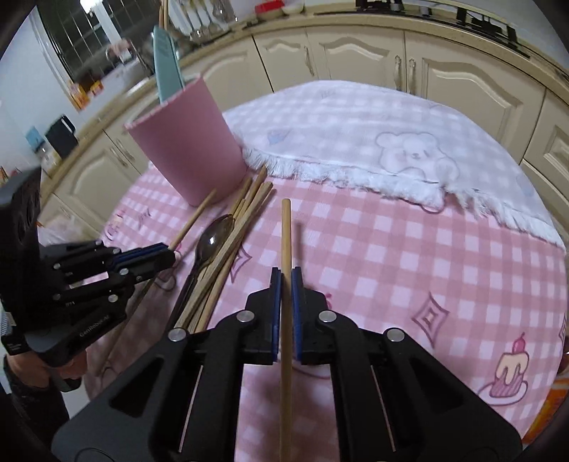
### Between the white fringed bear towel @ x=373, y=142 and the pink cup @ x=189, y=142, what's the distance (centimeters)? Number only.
16.7

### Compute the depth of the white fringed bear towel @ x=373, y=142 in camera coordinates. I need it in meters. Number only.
0.193

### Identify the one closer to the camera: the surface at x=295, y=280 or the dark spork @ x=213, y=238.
surface at x=295, y=280

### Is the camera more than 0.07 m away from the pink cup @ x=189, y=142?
yes

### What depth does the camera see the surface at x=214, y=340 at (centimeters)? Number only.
6.4

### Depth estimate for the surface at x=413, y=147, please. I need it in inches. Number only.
6.9

